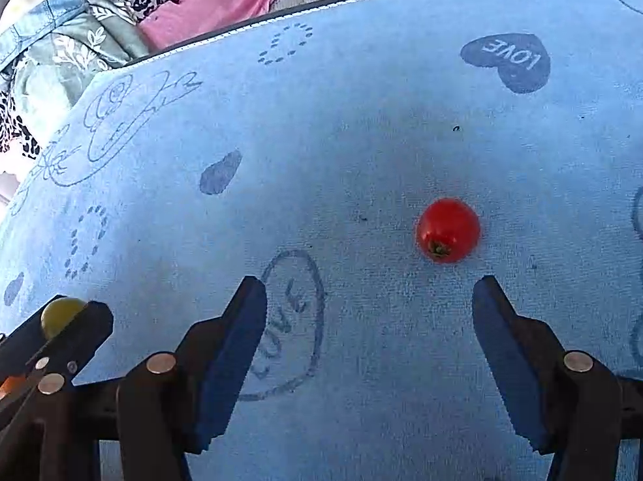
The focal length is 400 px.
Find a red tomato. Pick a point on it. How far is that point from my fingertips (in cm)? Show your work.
Where the fingertips would meet: at (368, 293), depth ≈ 12.9 cm
Red tomato: at (448, 227), depth ≈ 16.9 cm
Forward = object depth - fingertip depth = 16.9 - 12.9 = 4.0 cm
Right of the fingertips ≈ 3.4 cm
Down from the fingertips ≈ -1.7 cm
Straight-line distance = √(forward² + right² + down²) = √(4.0² + 3.4² + (-1.7)²) = 5.5 cm
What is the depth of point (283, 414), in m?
0.15
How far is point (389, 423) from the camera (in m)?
0.14
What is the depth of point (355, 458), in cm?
13.4
